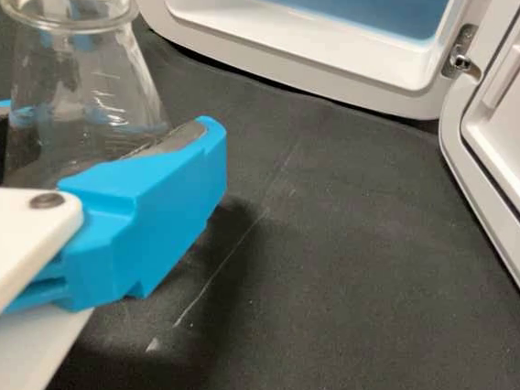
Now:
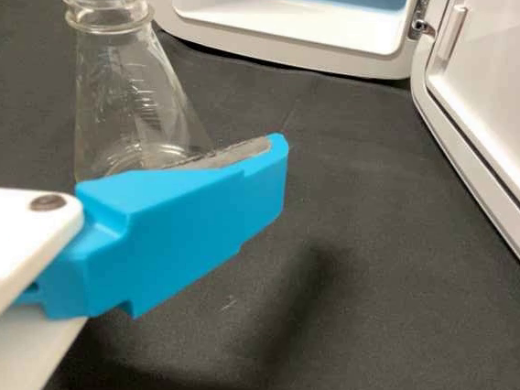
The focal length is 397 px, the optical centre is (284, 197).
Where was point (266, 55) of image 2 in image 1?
[271, 73]
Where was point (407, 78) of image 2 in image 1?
[435, 120]
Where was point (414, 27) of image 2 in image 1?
[452, 64]
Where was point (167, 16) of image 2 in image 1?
[159, 13]
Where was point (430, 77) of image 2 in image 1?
[469, 125]
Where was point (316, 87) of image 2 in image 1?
[325, 118]
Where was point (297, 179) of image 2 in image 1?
[297, 237]
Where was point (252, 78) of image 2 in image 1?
[251, 98]
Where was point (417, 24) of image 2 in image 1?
[458, 60]
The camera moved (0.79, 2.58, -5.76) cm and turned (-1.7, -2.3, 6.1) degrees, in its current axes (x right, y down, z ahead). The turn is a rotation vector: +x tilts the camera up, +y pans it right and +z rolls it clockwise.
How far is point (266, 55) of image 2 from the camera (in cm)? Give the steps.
Match in image 1: (271, 73)
Lens distortion: small
With the camera's turn undone = (271, 73) rotated by (1.7, 2.3, -6.1) degrees = (273, 61)
Disparity in x = 273 - 266 = 7 px, too small to triangulate
Depth by eye ≈ 37.1 cm
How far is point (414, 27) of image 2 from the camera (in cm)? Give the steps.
Match in image 1: (452, 64)
Lens distortion: small
With the camera's turn undone = (452, 64) rotated by (1.7, 2.3, -6.1) degrees = (457, 30)
Disparity in x = 457 - 414 = 43 px
Pixels from centre = 457 - 284 = 173 px
Depth = (focal length * move right - pixels from centre * move ahead) / disparity = (397 * 0.79 - 173 * (-5.76)) / 43 = (313.63 - (-996.48)) / 43 = 1310.11 / 43 = 30.5 cm
